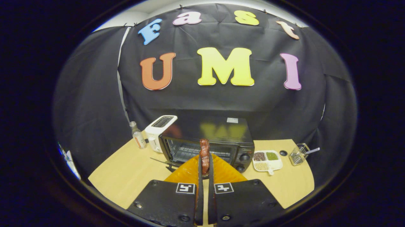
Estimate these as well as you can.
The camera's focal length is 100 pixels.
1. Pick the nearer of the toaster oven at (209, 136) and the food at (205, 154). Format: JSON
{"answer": "food"}
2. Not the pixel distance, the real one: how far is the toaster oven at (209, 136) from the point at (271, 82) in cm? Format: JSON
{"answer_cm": 56}
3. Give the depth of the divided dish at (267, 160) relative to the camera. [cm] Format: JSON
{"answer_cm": 38}
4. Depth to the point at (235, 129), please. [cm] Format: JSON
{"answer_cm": 37}
